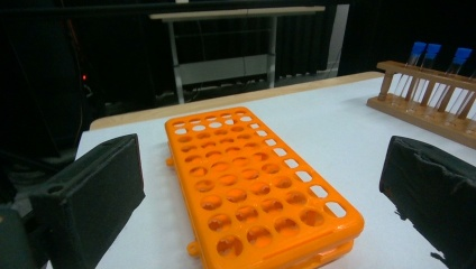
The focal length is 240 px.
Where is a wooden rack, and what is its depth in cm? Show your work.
Pixel: (450, 124)
Opposite edges: (420, 127), (436, 70)
Span in pixels = sqrt((436 - 420)^2 + (127 - 70)^2) = 59 px
Actual span ≈ 9.1 cm
Distance = focal length * actual span / span in pixels = 240 * 9.1 / 59 = 37.0 cm
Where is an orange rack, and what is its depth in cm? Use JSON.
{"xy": [273, 220], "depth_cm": 18.8}
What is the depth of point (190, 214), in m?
0.203
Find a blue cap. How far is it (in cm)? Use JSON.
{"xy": [463, 52], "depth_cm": 34.7}
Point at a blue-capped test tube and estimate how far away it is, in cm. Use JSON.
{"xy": [419, 45], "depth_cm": 38.8}
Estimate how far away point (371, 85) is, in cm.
59.1
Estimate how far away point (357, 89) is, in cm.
57.2
